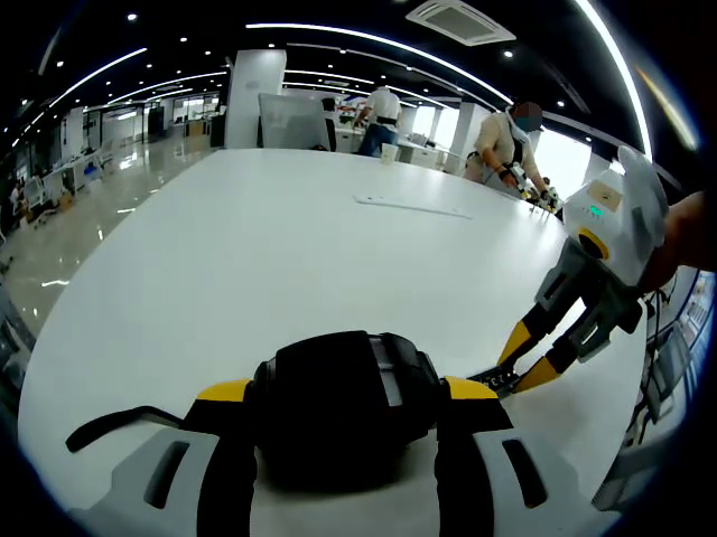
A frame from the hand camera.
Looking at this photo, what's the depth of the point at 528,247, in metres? 0.511 metres
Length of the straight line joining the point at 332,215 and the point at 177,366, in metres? 0.332 metres
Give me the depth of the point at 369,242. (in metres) 0.345 metres
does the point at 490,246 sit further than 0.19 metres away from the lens yes
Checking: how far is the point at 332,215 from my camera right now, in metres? 0.399 metres
